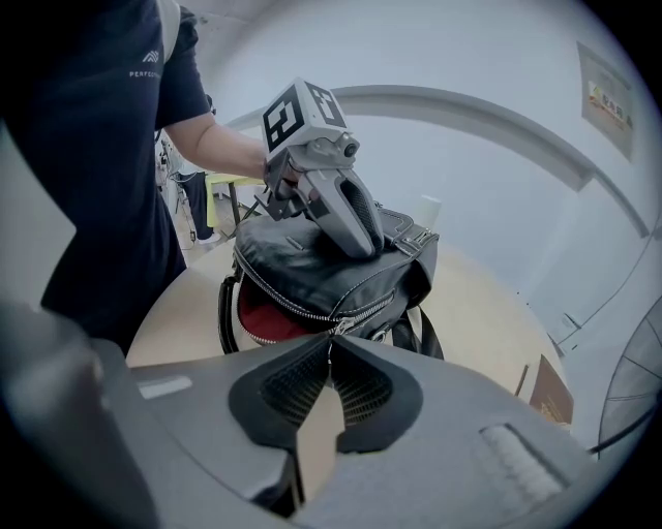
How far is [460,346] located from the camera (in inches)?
8.31

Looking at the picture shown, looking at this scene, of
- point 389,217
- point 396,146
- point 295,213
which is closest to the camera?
point 295,213

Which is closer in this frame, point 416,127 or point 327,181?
point 327,181

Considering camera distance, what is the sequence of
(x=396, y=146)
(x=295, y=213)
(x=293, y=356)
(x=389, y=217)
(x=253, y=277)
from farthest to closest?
(x=396, y=146) → (x=389, y=217) → (x=295, y=213) → (x=253, y=277) → (x=293, y=356)

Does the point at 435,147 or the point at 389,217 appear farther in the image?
the point at 435,147

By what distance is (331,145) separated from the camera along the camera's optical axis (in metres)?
0.140

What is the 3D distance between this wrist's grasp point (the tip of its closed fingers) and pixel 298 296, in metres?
0.035

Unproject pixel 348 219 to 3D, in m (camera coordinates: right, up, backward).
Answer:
(0.015, 0.038, -0.144)

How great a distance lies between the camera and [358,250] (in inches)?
5.89

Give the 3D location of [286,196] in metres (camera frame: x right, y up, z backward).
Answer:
(-0.053, 0.072, -0.167)

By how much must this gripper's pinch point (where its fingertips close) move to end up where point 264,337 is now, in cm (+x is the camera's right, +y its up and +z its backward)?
(-5.3, -1.6, -1.7)

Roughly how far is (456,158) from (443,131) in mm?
175

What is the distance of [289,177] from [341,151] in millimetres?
62

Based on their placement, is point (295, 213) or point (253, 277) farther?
point (295, 213)

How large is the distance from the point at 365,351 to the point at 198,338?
0.783ft

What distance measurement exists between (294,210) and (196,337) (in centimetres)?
23.1

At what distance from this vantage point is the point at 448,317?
25.6 centimetres

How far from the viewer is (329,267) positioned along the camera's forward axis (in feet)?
0.483

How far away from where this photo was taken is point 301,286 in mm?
127

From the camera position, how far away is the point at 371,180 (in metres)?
1.019

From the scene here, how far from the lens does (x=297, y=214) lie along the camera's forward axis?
19.6 cm

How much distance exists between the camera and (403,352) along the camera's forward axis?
0.076m

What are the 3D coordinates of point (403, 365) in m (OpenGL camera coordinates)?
(0.035, -0.052, -0.064)

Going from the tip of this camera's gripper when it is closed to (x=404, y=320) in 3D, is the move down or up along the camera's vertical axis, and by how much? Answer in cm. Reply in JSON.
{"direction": "down", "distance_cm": 4.1}

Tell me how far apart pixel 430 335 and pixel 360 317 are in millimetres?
154

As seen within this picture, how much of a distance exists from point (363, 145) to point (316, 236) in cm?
109.3

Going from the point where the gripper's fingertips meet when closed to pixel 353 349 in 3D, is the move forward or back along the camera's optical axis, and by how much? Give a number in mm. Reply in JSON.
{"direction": "back", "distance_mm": 21}
